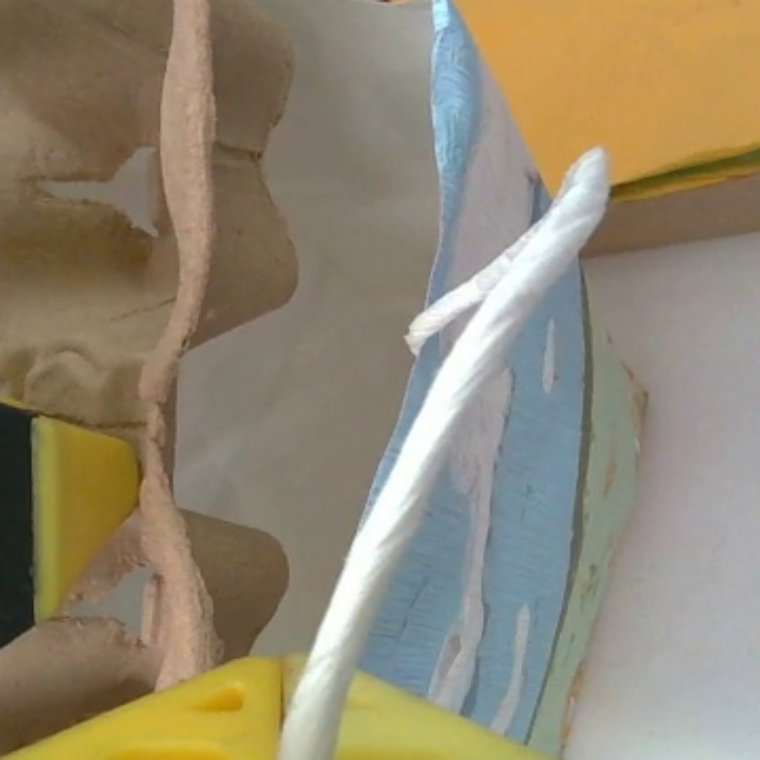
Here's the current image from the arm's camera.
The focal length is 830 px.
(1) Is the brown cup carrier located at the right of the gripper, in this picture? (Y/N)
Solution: N
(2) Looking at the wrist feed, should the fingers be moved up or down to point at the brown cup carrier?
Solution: up
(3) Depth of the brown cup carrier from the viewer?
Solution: 19.0 cm
